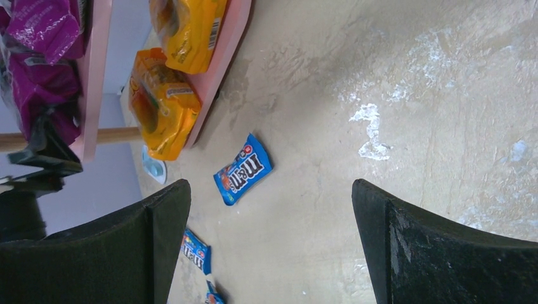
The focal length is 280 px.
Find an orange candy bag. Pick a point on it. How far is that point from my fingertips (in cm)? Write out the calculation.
Where the fingertips would meet: pixel (271, 184), depth ≈ 15.0 cm
Orange candy bag: pixel (163, 98), depth ≈ 44.1 cm
Forward = object depth - fingertip depth = 44.1 - 15.0 = 29.1 cm
Right of the fingertips ≈ -17.6 cm
Down from the fingertips ≈ -10.9 cm
Distance = sqrt(forward^2 + right^2 + down^2) = sqrt(29.1^2 + (-17.6)^2 + (-10.9)^2) = 35.7 cm
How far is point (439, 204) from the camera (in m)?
0.241
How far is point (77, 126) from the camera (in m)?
0.395
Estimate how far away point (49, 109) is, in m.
0.343
